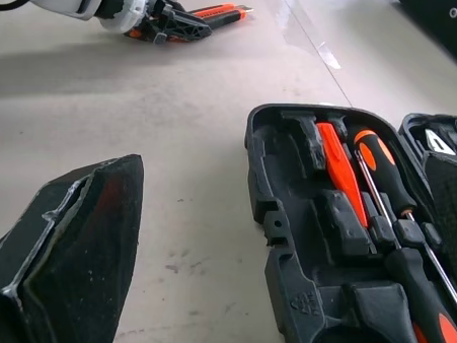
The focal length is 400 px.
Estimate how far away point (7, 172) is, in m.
0.275
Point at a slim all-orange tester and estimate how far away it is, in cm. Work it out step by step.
Location: (334, 168)
Endpoints: (330, 179), (353, 170)
Apparent size = √((353 - 330)² + (179 - 170)²) = 25 px
True size ≈ 2.0 cm
Distance from the camera = focal length × true size / apparent size = 400 × 2.0 / 25 = 32.0 cm
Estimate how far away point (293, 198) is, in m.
0.294
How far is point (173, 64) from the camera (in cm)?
40.2
